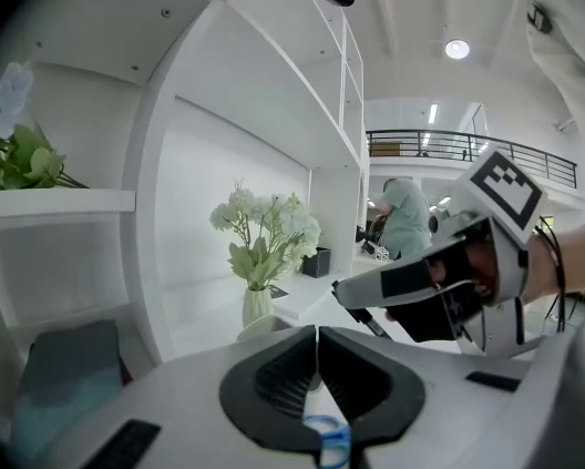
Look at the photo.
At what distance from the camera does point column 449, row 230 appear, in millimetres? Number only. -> 106
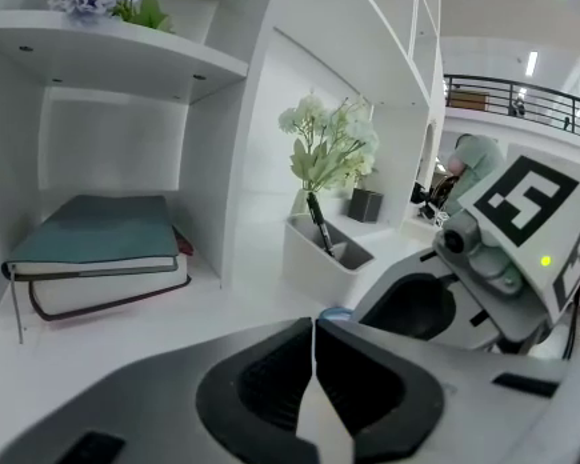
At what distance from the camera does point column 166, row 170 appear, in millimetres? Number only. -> 352
